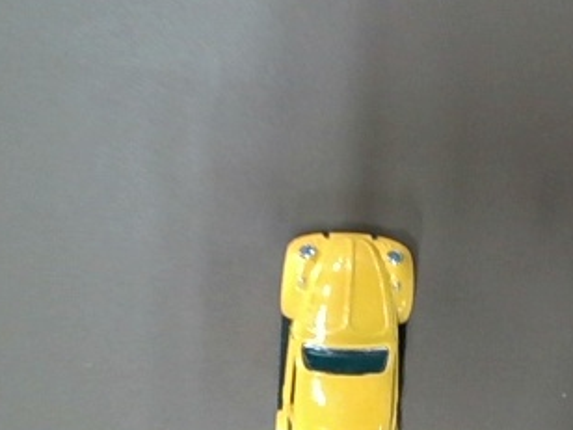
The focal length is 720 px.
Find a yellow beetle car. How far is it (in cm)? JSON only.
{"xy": [346, 302], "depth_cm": 24.6}
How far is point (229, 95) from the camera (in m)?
0.255
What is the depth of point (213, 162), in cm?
25.9
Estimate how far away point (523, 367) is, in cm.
28.5
